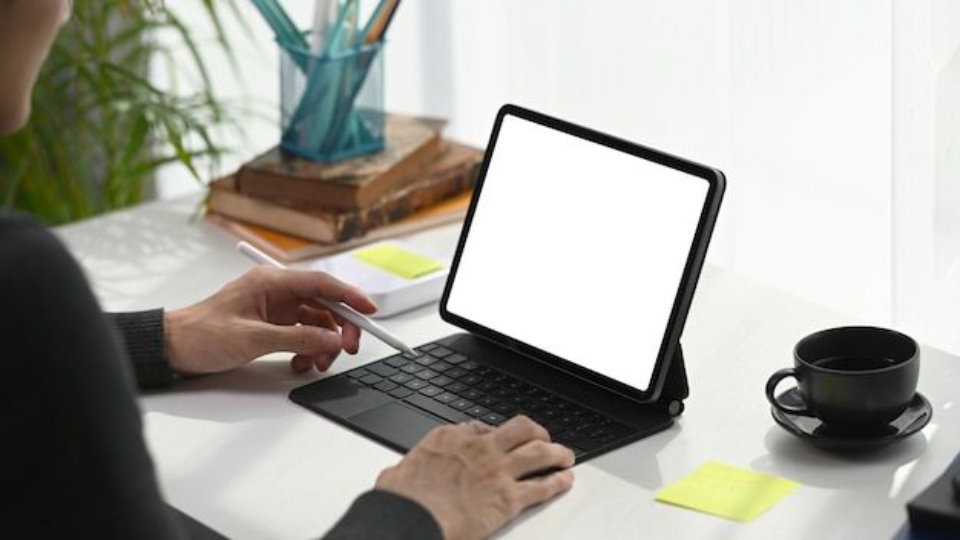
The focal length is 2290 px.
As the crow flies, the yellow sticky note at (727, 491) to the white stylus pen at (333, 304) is 0.4m.
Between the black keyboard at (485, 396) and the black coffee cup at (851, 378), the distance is 0.3m.
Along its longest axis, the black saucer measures 0.1m.
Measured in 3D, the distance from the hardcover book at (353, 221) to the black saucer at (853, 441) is 0.7m.
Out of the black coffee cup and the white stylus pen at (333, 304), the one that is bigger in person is the white stylus pen.
